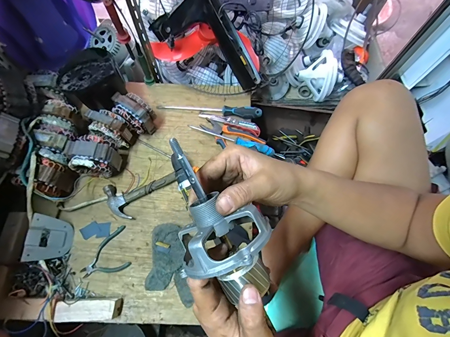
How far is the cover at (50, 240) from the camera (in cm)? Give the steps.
Edge pixels: (25, 237), (73, 237)
Physical size parallel to the image plane ≈ 11.1 cm
Size in pixels = 73 - 25 = 48 px
Focal length ≈ 250 px
Distance from the camera = focal length · physical size / size in pixels = 250 · 11.1 / 48 = 57.8 cm
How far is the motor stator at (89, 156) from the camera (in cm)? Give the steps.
Edge pixels: (63, 152), (122, 162)
Physical size parallel to the image plane ≈ 15.1 cm
Size in pixels = √((122 - 63)² + (162 - 152)²) = 60 px
Distance from the camera = focal length · physical size / size in pixels = 250 · 15.1 / 60 = 62.9 cm
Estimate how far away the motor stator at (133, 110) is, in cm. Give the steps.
Edge pixels: (113, 95), (155, 131)
Physical size parallel to the image plane ≈ 15.1 cm
Size in pixels = √((155 - 113)² + (131 - 95)²) = 55 px
Distance from the camera = focal length · physical size / size in pixels = 250 · 15.1 / 55 = 68.6 cm
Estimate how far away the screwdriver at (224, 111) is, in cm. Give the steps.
Edge pixels: (158, 108), (262, 111)
Physical size parallel to the image plane ≈ 30.6 cm
Size in pixels = √((262 - 158)² + (111 - 108)²) = 104 px
Distance from the camera = focal length · physical size / size in pixels = 250 · 30.6 / 104 = 73.6 cm
